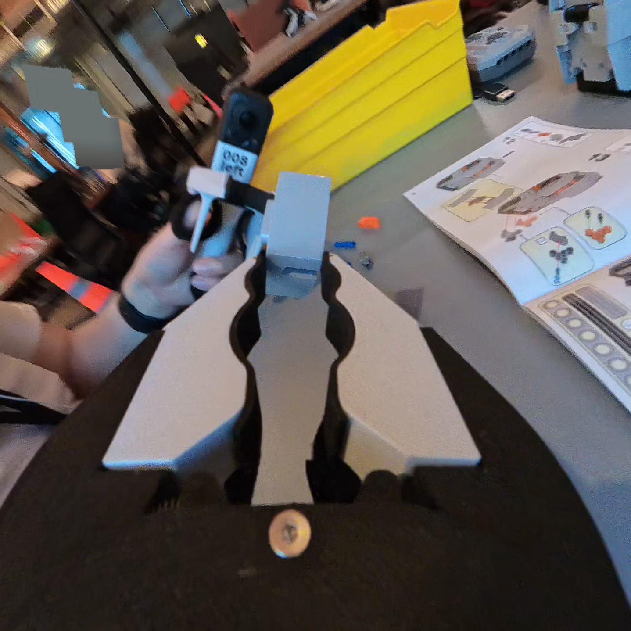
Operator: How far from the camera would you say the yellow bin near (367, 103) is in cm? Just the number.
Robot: 36.1
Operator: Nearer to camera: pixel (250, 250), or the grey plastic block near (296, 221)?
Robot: grey plastic block near (296, 221)
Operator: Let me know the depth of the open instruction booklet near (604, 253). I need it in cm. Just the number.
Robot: 19.1
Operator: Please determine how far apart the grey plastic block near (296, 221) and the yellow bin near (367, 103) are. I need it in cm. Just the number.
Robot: 29.2
